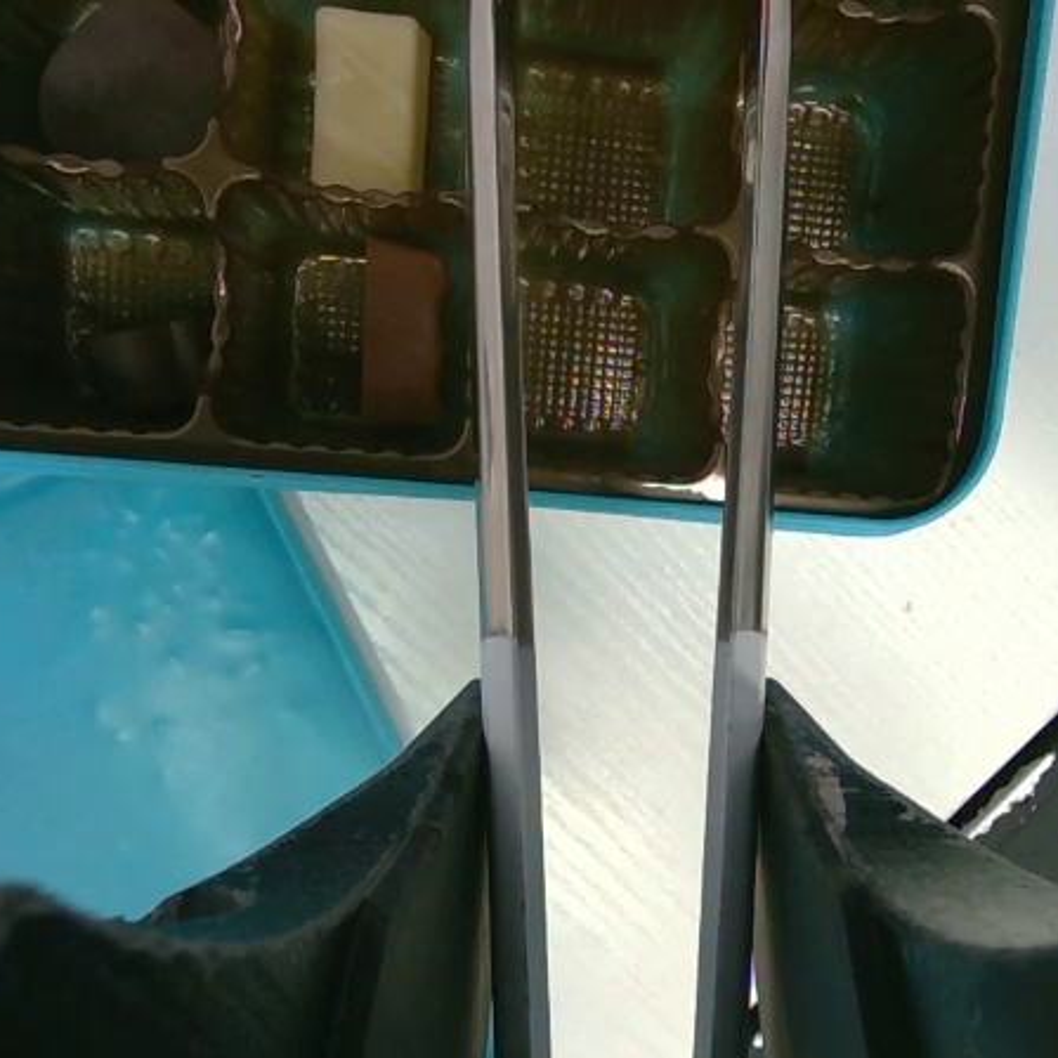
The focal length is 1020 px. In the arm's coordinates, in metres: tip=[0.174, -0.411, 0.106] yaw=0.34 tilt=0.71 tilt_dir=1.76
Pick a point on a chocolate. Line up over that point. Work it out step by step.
Chocolate: pixel (133, 69)
Going straight down, the gripper lands at: (579, 578)
Gap right in the picture ≈ -0.077 m
Gap up in the picture ≈ 0.099 m
Picture right, in the arm's axes = (cos(yaw), sin(yaw)) = (cos(0.34), sin(0.34)) = (0.943, 0.333)
Picture up, in the arm's axes = (-sin(yaw), cos(yaw)) = (-0.333, 0.943)
Move = gap right * picture right + gap up * picture up = -0.077 * (0.943, 0.333) + 0.099 * (-0.333, 0.943) = (-0.106, 0.068) m
Target = tip + move = (0.174, -0.411) + (-0.106, 0.068) = (0.068, -0.343) m
Distance to move = sqrt((-0.106)^2 + 0.068^2) = 0.126 m
Lined up already (within 0.02 m)? 0.126 >= 0.02, so no
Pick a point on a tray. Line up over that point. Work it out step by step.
Tray: pixel (22, 249)
Going straight down, the gripper lands at: (579, 578)
Gap right in the picture ≈ -0.095 m
Gap up in the picture ≈ 0.068 m
Picture right, in the arm's axes = (cos(yaw), sin(yaw)) = (cos(0.34), sin(0.34)) = (0.943, 0.333)
Picture up, in the arm's axes = (-sin(yaw), cos(yaw)) = (-0.333, 0.943)
Move = gap right * picture right + gap up * picture up = -0.095 * (0.943, 0.333) + 0.068 * (-0.333, 0.943) = (-0.112, 0.032) m
Target = tip + move = (0.174, -0.411) + (-0.112, 0.032) = (0.062, -0.379) m
Distance to move = sqrt((-0.112)^2 + 0.032^2) = 0.116 m
Lined up already (within 0.02 m)? 0.116 >= 0.02, so no
